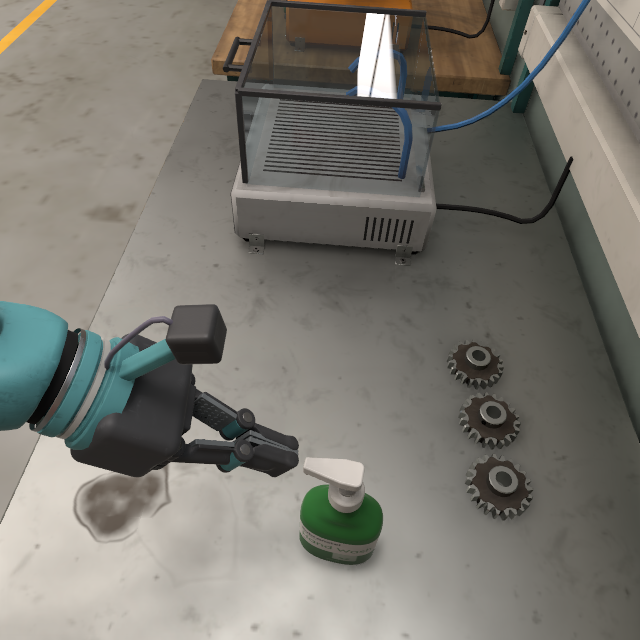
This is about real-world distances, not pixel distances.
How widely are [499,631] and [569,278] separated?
525mm

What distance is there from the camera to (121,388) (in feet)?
0.955

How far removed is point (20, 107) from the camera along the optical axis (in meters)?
2.693

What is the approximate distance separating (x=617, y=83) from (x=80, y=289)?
1.756 m

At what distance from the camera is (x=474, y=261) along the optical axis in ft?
2.715

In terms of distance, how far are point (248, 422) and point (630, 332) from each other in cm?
55.7

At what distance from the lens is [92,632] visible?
1.586ft

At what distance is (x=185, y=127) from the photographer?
104.4 centimetres

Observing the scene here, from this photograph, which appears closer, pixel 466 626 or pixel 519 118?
pixel 466 626

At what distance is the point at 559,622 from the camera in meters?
0.505

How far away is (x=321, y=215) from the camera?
774mm

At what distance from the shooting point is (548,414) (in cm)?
65.3

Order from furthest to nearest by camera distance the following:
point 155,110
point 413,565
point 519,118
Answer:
1. point 155,110
2. point 519,118
3. point 413,565

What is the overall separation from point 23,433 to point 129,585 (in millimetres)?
1233

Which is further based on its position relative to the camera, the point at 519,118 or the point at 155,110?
the point at 155,110

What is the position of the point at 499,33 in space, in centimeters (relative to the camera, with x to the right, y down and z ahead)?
(47.5, -75.8, 138.6)

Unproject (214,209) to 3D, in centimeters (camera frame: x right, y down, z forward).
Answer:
(-17.8, -18.6, 88.3)

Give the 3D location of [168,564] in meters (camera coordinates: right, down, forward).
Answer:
(-0.151, 0.244, 0.523)

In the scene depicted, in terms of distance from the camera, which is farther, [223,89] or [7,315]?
[223,89]

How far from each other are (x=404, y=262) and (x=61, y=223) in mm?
1799

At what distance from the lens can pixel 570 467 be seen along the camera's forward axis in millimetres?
609

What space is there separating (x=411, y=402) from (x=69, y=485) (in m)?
0.404

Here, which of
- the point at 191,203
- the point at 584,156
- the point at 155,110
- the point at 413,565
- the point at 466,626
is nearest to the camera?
the point at 466,626
